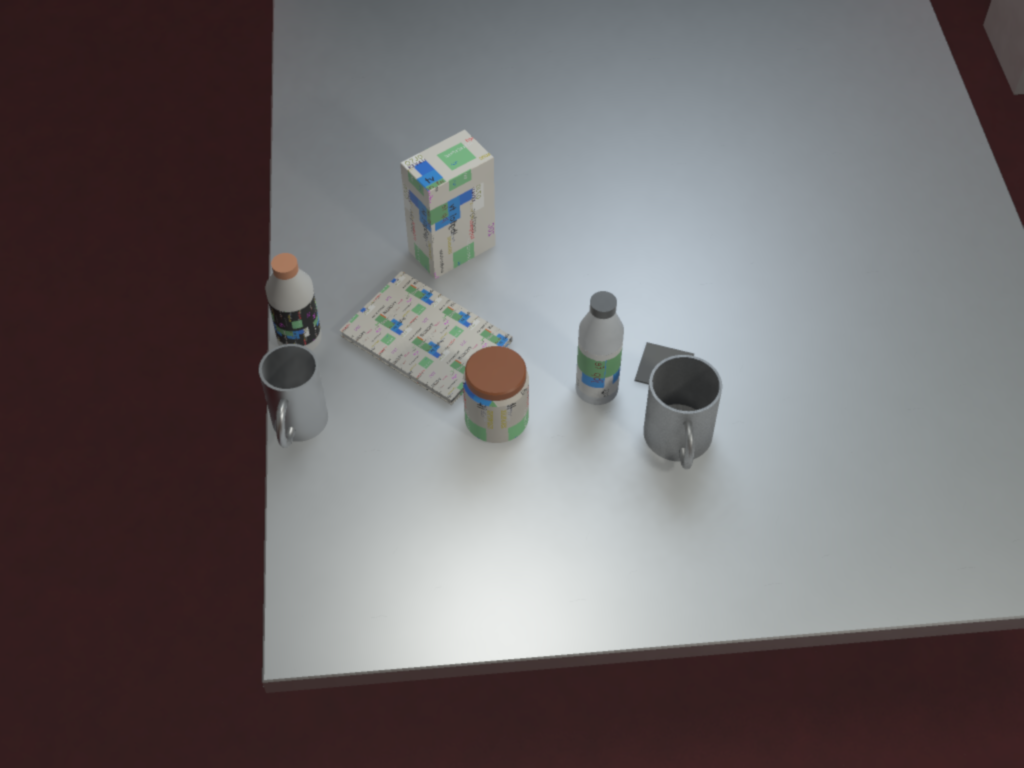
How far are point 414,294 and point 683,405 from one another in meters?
0.366

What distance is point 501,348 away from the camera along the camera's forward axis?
5.240 ft

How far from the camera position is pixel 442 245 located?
1.749 m

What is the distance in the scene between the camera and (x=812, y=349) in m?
1.719

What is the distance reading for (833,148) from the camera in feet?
6.314

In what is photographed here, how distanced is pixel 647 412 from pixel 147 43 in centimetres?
231.2

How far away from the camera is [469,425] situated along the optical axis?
1.633 meters

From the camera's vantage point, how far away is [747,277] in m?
1.788

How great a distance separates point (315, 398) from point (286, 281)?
0.471 feet

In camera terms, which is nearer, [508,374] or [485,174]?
[508,374]

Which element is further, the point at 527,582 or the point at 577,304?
the point at 577,304

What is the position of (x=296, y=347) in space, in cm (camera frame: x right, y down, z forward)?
(-24.5, -4.2, 160.0)

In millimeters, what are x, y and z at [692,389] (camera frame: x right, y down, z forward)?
(210, 6, 1636)

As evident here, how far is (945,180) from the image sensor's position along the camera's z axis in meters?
1.888

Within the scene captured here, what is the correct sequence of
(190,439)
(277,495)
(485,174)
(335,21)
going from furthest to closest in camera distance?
1. (190,439)
2. (335,21)
3. (485,174)
4. (277,495)

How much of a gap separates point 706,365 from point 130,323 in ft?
5.574

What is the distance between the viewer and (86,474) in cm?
272.1
